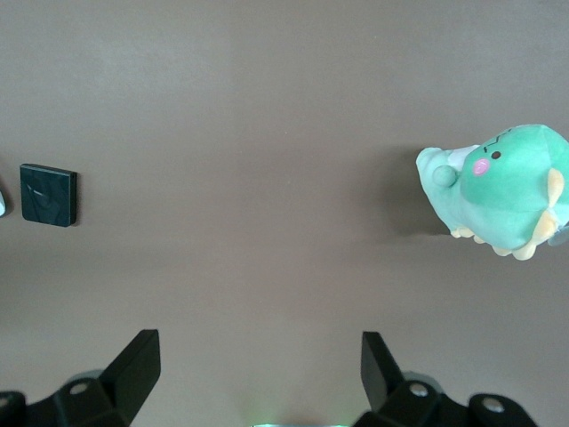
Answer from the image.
the surface at [195, 176] depth estimate	20 inches
3D dist the phone located at [49, 195] to the surface at [422, 229]	22 inches
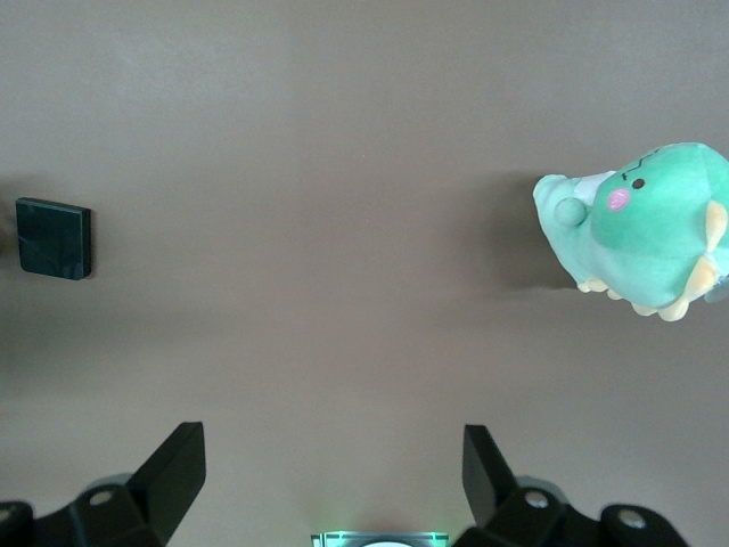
the phone located at [52, 237] depth estimate	19 inches
3D dist the phone located at [52, 237] to the surface at [449, 446]	21 inches
